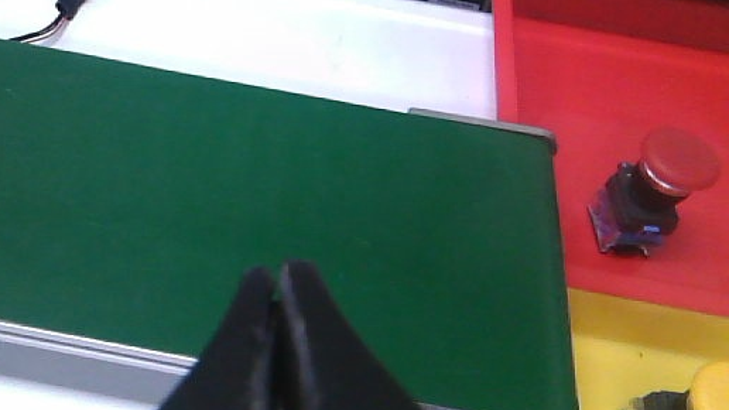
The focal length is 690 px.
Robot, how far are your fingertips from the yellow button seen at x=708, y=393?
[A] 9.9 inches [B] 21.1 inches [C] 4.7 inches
A
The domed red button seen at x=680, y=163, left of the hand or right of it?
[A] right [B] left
A
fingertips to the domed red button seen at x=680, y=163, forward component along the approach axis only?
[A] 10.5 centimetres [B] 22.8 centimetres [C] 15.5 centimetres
B
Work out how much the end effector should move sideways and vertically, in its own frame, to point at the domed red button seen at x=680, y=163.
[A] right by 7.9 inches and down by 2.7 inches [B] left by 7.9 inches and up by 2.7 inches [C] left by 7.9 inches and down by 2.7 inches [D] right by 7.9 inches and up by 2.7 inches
A
